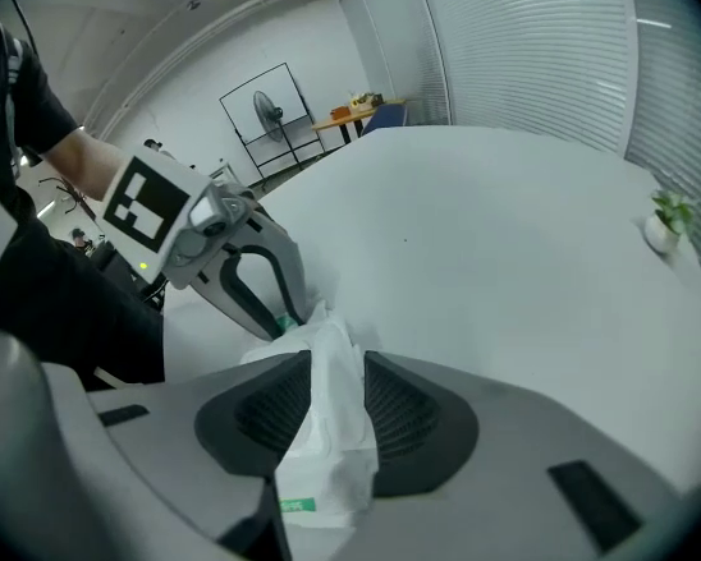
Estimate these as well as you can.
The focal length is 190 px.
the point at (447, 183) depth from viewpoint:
30.5 centimetres
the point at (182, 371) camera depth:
22.1 centimetres
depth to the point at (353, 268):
24.7 centimetres
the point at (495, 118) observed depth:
68.2 centimetres
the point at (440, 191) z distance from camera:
29.6 centimetres
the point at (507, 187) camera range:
25.4 centimetres
